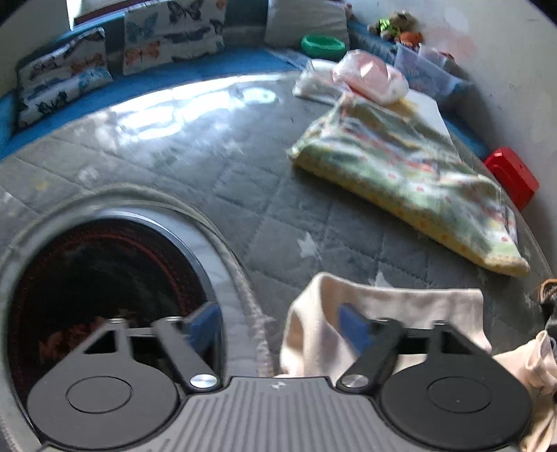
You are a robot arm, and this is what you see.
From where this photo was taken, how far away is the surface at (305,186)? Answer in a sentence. The surface at (305,186) has a depth from the camera of 248 mm.
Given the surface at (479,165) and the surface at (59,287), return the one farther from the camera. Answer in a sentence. As for the surface at (479,165) and the surface at (59,287), the farther away is the surface at (479,165).
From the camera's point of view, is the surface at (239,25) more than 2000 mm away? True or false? false
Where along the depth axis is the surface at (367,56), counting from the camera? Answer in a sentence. From the viewpoint of this photo, the surface at (367,56) is 343 mm away.
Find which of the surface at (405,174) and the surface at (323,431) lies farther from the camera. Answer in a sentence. Between the surface at (405,174) and the surface at (323,431), the greater distance from the camera belongs to the surface at (405,174).
